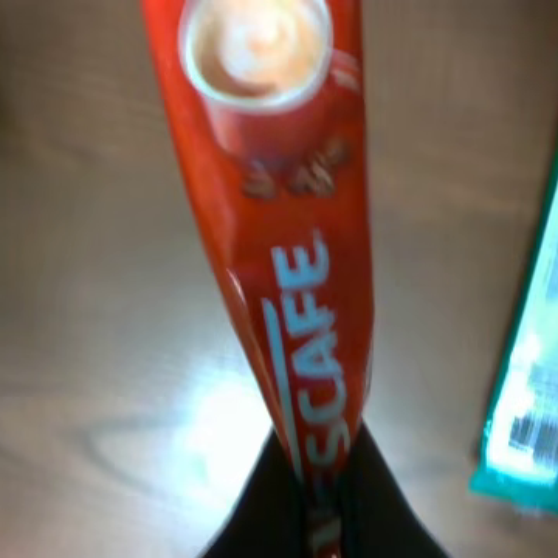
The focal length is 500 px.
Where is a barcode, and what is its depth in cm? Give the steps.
Position in the image: (538, 433)
Edges: (533, 458), (544, 417)
Span in pixels = √((544 - 533)² + (458 - 417)²) = 42 px
Real span ≈ 2.9 cm
Distance = focal length × real span / span in pixels = 500 × 2.9 / 42 = 34.5 cm
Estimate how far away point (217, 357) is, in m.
0.384
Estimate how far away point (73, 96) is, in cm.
37.7
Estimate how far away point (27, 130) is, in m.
0.384
